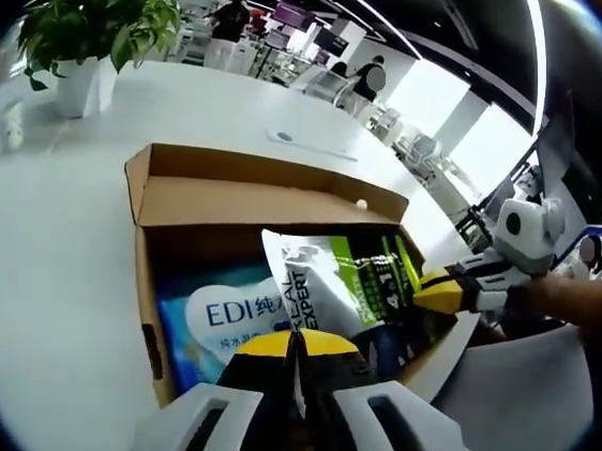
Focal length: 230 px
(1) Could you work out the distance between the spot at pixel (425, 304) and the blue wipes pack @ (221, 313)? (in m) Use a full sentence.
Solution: The Euclidean distance from the spot at pixel (425, 304) to the blue wipes pack @ (221, 313) measures 0.177 meters.
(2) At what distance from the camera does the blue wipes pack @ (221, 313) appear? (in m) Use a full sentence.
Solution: The camera is separated from the blue wipes pack @ (221, 313) by 0.160 meters.
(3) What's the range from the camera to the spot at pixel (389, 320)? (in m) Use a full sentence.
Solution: The z-distance from the camera to the spot at pixel (389, 320) is 0.166 meters.
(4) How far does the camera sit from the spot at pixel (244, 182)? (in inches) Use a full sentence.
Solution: The spot at pixel (244, 182) has a depth from the camera of 11.8 inches.
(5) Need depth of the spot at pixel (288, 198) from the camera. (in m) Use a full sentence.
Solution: Relative to the camera, the spot at pixel (288, 198) sits at a depth of 0.265 meters.
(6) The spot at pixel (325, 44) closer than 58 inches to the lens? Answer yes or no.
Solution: No.
